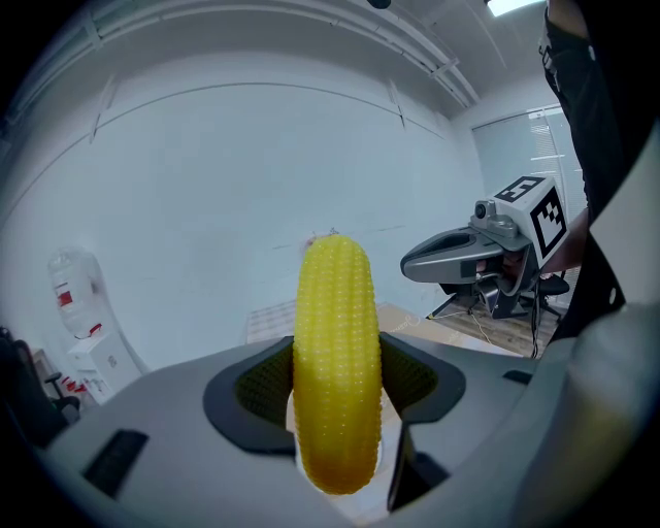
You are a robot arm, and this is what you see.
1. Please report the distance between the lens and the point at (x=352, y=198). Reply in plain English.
957 millimeters, roughly.
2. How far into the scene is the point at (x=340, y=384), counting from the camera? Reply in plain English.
Roughly 65 millimeters.
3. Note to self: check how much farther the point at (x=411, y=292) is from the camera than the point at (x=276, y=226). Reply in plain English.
Around 533 millimeters deeper.
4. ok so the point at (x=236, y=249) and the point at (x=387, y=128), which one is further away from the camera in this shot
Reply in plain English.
The point at (x=387, y=128), I'd say.
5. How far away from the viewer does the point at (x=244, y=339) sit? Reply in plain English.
The depth is 728 millimeters.
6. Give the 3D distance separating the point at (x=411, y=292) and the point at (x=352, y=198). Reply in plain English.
Just about 976 millimeters.
